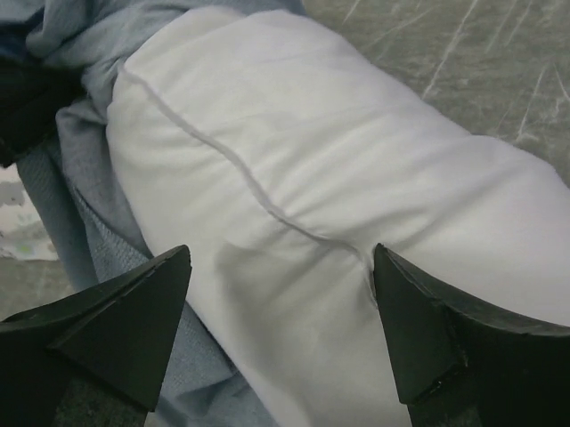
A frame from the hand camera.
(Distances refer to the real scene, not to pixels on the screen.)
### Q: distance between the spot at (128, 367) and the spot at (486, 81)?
Close to 48.1 cm.

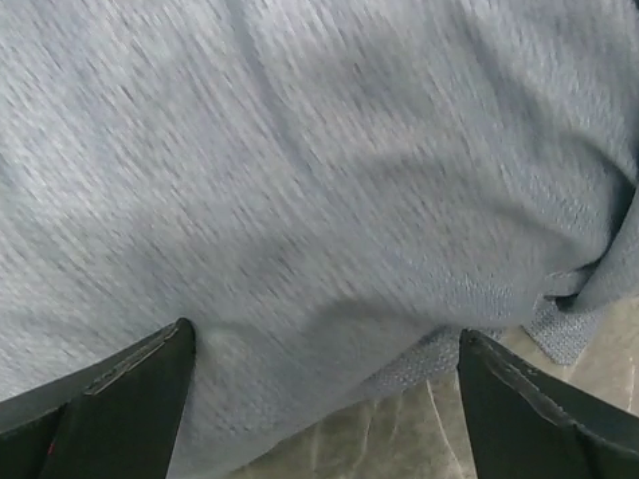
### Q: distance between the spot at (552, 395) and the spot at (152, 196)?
Close to 10.7 cm.

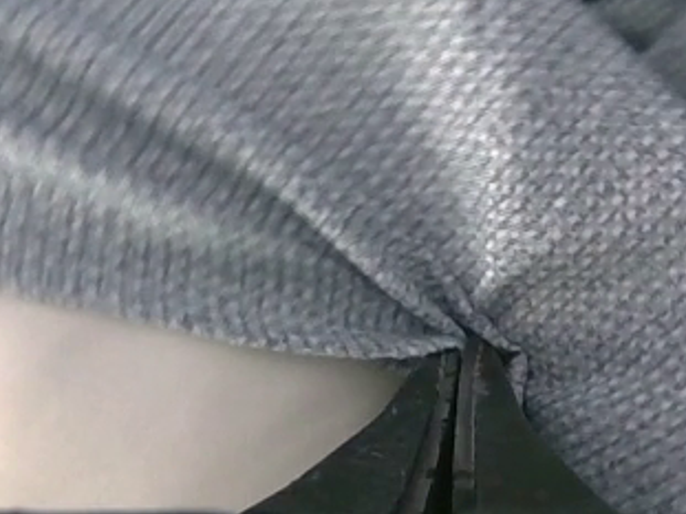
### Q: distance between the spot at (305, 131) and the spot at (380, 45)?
Close to 1.6 cm.

